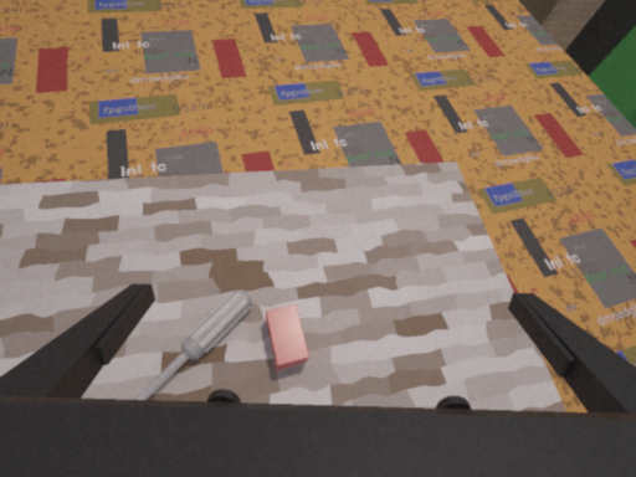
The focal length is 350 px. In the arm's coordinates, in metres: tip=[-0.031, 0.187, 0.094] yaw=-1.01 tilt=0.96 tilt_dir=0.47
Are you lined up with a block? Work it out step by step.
Block: pixel (286, 337)
Going straight down, the gripper lands at: (291, 372)
Offset right in the picture ≈ -0.006 m
Offset up in the picture ≈ 0.020 m
Picture right, in the arm's axes = (cos(yaw), sin(yaw)) = (cos(-1.01), sin(-1.01)) = (0.532, -0.847)
Picture up, in the arm's axes = (-sin(yaw), cos(yaw)) = (0.847, 0.532)
Move = offset right × picture right + offset up × picture up = -0.006 × (0.532, -0.847) + 0.020 × (0.847, 0.532) = (0.014, 0.016) m
Goal = tip + move = (-0.031, 0.187) + (0.014, 0.016) = (-0.017, 0.203) m
Distance to move = √(0.014² + 0.016²) = 0.021 m
Lined up (within 0.02 m)? 0.021 ≥ 0.02, so no
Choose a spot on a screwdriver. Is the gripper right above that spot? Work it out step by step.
Screwdriver: pixel (204, 337)
Going straight down, the gripper lands at: (291, 372)
Offset right in the picture ≈ -0.064 m
Offset up in the picture ≈ 0.019 m
Picture right, in the arm's axes = (cos(yaw), sin(yaw)) = (cos(-1.01), sin(-1.01)) = (0.532, -0.847)
Picture up, in the arm's axes = (-sin(yaw), cos(yaw)) = (0.847, 0.532)
Move = offset right × picture right + offset up × picture up = -0.064 × (0.532, -0.847) + 0.019 × (0.847, 0.532) = (-0.018, 0.064) m
Goal = tip + move = (-0.031, 0.187) + (-0.018, 0.064) = (-0.049, 0.251) m
Distance to move = √((-0.018)² + 0.064²) = 0.066 m
Lined up (within 0.02 m)? 0.066 ≥ 0.02, so no
